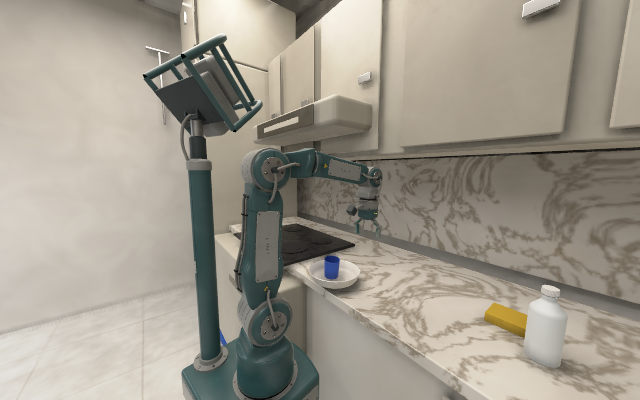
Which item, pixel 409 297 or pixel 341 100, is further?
pixel 341 100

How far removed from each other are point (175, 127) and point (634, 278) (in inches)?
132.27

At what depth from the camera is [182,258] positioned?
2641 mm

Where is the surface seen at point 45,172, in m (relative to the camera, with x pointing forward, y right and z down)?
(1.938, -2.362, -0.237)

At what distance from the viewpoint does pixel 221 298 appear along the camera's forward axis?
171.2 cm

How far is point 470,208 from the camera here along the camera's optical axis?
3.976ft

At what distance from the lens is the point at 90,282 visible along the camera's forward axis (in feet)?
7.159

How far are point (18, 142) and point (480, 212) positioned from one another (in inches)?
133.90

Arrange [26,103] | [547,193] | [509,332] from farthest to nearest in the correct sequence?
1. [26,103]
2. [547,193]
3. [509,332]

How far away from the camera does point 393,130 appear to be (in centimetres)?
109.1

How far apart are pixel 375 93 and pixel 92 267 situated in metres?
2.943

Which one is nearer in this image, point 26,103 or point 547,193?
point 547,193

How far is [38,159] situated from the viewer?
190.7 centimetres

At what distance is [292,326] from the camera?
104.3 centimetres

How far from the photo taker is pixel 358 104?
1.083 metres

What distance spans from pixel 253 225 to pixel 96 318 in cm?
271.1

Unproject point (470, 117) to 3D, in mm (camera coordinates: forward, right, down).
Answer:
(809, 540, -296)

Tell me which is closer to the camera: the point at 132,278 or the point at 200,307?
the point at 200,307

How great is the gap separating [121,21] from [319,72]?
7.023 feet

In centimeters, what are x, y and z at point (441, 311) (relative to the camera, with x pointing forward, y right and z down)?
(76.5, 41.3, 37.9)

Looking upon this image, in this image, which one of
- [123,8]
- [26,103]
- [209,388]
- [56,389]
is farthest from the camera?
[123,8]

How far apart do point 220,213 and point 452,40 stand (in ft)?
6.033

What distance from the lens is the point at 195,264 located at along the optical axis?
58.3cm
